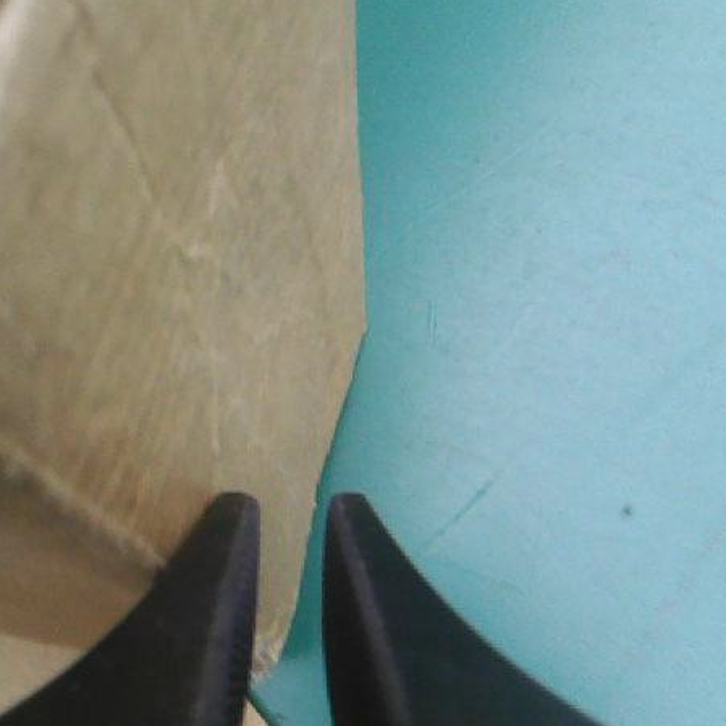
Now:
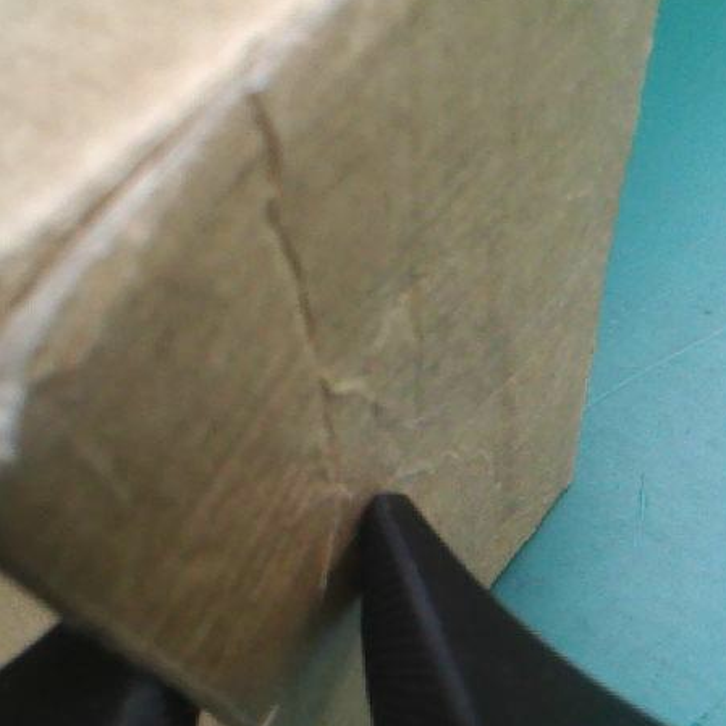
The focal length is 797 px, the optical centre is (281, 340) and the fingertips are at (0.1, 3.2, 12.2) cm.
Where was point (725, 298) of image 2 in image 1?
[490, 145]
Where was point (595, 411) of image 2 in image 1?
[389, 254]
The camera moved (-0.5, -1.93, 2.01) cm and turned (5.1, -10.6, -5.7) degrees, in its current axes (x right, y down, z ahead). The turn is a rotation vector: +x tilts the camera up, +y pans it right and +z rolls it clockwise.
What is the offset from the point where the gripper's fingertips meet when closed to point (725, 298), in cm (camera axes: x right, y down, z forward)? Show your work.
Same point in image 1: (490, 145)
Lens distortion: small
Without the rotation = (490, 145) rotated by (-5.1, 10.6, 5.7) degrees = (669, 238)
Parallax in y = 238 - 298 = -60 px
Pixels from centre = 238 - 340 = -102 px
Depth = (focal length × move down - pixels from centre × move ahead) / parallax = (797 × (-1.93) - (-102) × 2.01) / (-60) = (-1538.21 - (-205.02)) / (-60) = -1333.19 / (-60) = 22.2 cm
Right of the camera = (x - centre x) × depth / focal length = (725 - 281) × 22.2 / 797 = 12.4 cm
Down from the camera = (y - centre y) × depth / focal length = (298 - 340) × 22.2 / 797 = -1.2 cm
Offset = (right, down, depth) - fingertips = (12.4, -1.2, 22.2) - (0.1, 3.2, 12.2) = (12.3, -4.4, 10.0) cm
Between the fingers? no
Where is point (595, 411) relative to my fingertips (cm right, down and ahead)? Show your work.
Same point in image 1: (389, 254)
Lens distortion: small
Without the rotation = (389, 254) rotated by (-5.1, 10.6, 5.7) degrees = (549, 342)
Parallax in y = 342 - 411 = -69 px
Pixels from centre = 342 - 340 = 2 px
Depth = (focal length × move down - pixels from centre × move ahead) / parallax = (797 × (-1.93) - 2 × 2.01) / (-69) = (-1538.21 - 4.02) / (-69) = -1542.23 / (-69) = 22.4 cm
Right of the camera = (x - centre x) × depth / focal length = (595 - 281) × 22.4 / 797 = 8.8 cm
Down from the camera = (y - centre y) × depth / focal length = (411 - 340) × 22.4 / 797 = 2.0 cm
Offset = (right, down, depth) - fingertips = (8.8, 2.0, 22.4) - (0.1, 3.2, 12.2) = (8.7, -1.2, 10.2) cm
Between the fingers? no
